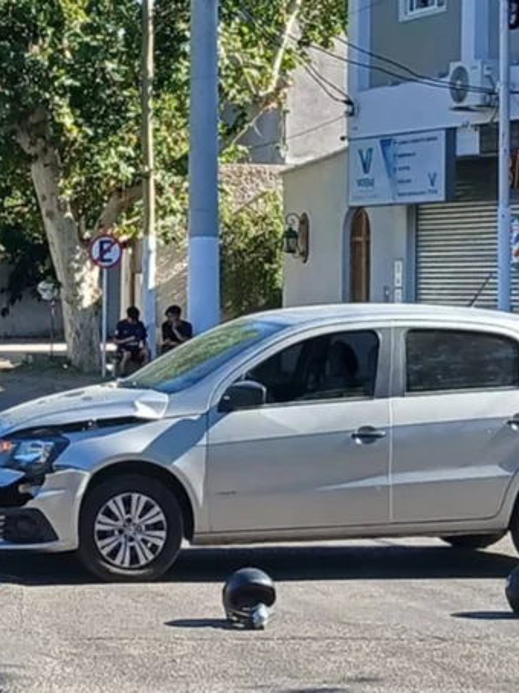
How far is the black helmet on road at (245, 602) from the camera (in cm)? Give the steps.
Edge pixels: (249, 566), (250, 629)
Actual size ≈ 33.7 cm
Apparent size = sqrt((250 - 249)^2 + (629 - 566)^2) = 63 px
Focal length ≈ 1610 px
Distance from the camera = focal length * actual size / apparent size = 1610 * 33.7 / 63 = 861.2 cm
